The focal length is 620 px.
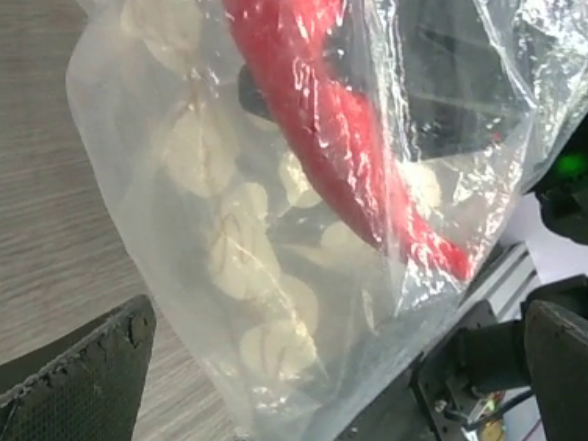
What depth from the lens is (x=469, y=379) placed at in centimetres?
55.0

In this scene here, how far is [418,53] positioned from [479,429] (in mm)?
477

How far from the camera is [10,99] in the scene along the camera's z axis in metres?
0.318

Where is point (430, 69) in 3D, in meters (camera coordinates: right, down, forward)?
(0.040, -0.044, 0.178)

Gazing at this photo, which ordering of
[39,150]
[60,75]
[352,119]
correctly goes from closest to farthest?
1. [352,119]
2. [39,150]
3. [60,75]

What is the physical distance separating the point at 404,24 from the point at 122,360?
0.115 m

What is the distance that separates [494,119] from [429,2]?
0.042m

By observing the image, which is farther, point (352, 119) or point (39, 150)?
point (39, 150)

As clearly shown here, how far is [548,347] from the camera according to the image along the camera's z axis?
12.4 centimetres

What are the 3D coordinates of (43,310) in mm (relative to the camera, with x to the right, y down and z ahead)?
(-115, 42, 296)

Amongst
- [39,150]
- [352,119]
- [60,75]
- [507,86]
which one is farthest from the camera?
[60,75]

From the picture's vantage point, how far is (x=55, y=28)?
351mm

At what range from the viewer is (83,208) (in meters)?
0.329

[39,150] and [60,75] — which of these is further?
[60,75]

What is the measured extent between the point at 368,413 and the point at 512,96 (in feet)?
1.048

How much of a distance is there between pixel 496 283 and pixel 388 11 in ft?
1.954

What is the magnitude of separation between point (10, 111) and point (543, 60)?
25.0 centimetres

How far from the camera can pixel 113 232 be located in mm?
338

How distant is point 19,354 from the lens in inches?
11.06

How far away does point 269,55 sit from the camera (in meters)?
0.156

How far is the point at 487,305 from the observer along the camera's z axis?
64.9cm

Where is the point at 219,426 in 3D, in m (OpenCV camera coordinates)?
(-0.041, 0.116, 0.349)
